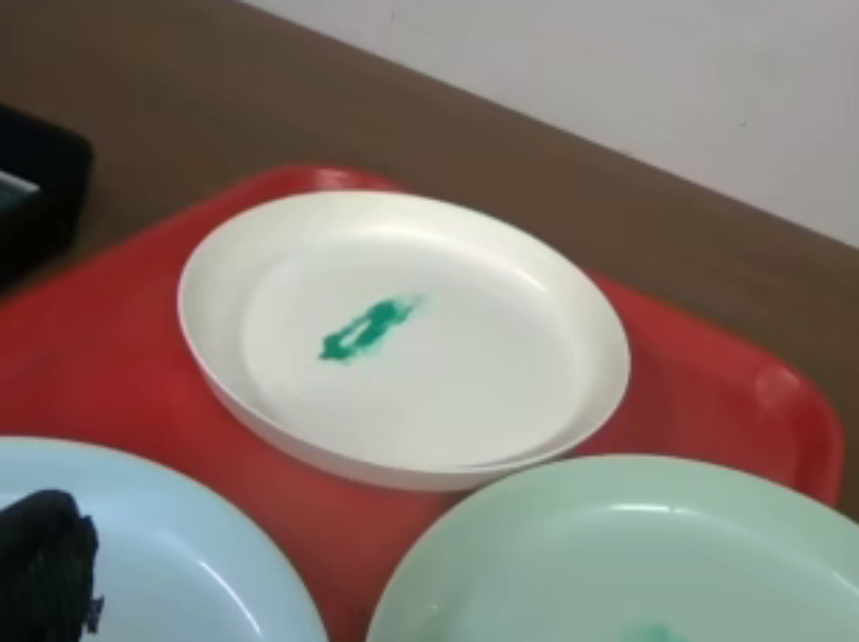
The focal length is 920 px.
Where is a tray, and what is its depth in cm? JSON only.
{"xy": [728, 395], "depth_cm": 42.4}
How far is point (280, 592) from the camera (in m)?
0.270
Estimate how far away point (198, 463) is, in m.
0.313
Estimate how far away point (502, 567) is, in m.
0.298
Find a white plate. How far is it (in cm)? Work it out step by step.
Pixel: (404, 333)
Edge pixels: (178, 300), (627, 382)
Apparent size = √((627 - 178)² + (382 - 300)²) = 456 px
Physical size ≈ 18.6 cm
Depth = focal length × physical size / apparent size = 920 × 18.6 / 456 = 37.5 cm
